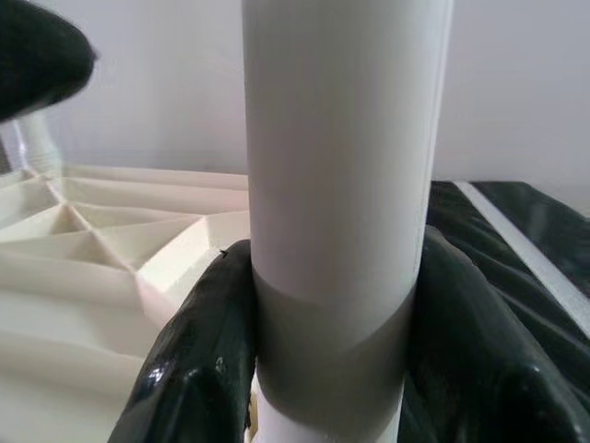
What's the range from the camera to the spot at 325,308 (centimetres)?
It's about 6.6 cm away.
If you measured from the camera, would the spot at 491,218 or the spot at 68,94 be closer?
The spot at 68,94 sits closer.
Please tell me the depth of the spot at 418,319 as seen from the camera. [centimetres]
7.0 cm, roughly.
